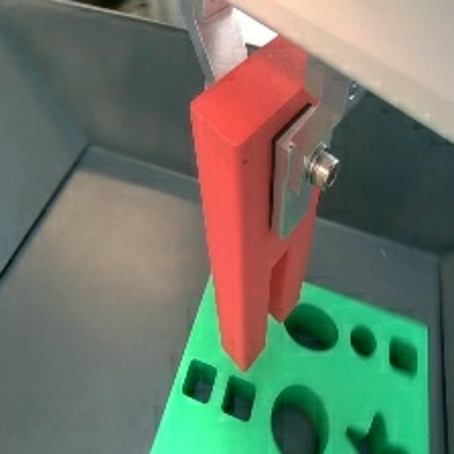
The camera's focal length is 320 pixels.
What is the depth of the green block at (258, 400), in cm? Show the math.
Actual size ≈ 23.9 cm
Edges: (169, 400), (426, 400)
Size in the image = 426 - 169 = 257 px
Depth = focal length · actual size / size in the image = 320 · 23.9 / 257 = 29.8 cm
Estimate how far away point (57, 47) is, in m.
0.413
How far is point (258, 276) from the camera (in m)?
0.162
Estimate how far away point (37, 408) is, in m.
0.329
